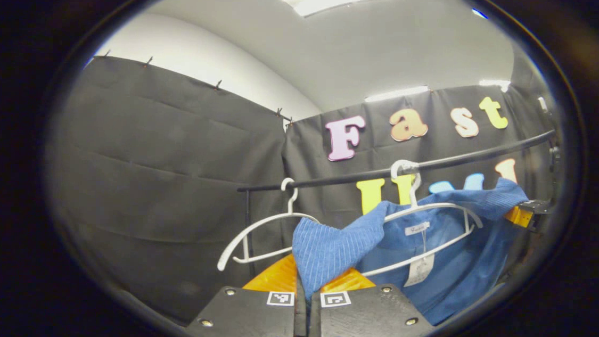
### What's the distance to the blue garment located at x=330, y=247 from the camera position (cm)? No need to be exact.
About 12 centimetres from the camera.

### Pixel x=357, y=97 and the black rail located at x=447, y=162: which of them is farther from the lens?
pixel x=357, y=97

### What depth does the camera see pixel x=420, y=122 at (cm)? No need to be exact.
It's roughly 82 centimetres from the lens.

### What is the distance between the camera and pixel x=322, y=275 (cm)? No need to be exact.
The depth is 9 centimetres.

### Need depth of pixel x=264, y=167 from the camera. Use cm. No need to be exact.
It's roughly 116 centimetres from the lens.

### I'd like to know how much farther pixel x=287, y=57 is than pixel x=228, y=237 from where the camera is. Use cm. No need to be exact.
It's 115 centimetres deeper.

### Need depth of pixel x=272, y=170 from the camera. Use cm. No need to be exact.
It's about 120 centimetres away.

